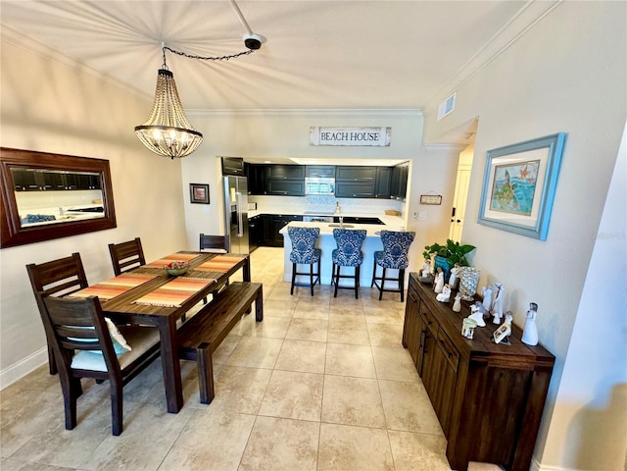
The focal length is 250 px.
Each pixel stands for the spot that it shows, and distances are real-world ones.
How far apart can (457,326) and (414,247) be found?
269 cm

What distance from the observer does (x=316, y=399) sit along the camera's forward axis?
196 centimetres

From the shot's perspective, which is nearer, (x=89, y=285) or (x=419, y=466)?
(x=419, y=466)

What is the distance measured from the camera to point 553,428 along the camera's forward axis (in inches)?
52.6

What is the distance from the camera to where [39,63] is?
2.18 metres

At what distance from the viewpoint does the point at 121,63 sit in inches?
99.5

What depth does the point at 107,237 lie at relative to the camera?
2930 mm

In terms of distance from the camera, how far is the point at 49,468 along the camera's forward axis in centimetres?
143

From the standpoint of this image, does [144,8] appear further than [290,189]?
No

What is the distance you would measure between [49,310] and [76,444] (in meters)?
0.86

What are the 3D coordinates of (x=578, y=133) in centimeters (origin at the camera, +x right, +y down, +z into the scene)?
(128, -49, 123)

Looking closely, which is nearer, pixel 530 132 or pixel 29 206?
pixel 530 132

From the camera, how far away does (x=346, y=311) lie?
133 inches

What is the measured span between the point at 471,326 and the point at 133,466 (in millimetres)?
2080

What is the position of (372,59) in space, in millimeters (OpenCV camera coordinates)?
(520, -1543, 2234)

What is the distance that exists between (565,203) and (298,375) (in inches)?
85.3

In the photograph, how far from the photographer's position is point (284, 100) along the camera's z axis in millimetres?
3396

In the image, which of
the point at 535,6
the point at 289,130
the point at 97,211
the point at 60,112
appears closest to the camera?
the point at 535,6

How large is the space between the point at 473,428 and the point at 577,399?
20.6 inches

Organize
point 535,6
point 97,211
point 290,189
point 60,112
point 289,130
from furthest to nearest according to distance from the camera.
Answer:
point 290,189 > point 289,130 > point 97,211 > point 60,112 > point 535,6

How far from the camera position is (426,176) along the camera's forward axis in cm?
384

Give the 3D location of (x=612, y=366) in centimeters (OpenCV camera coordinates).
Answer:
(148, 65, 126)

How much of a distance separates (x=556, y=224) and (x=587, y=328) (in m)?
0.52
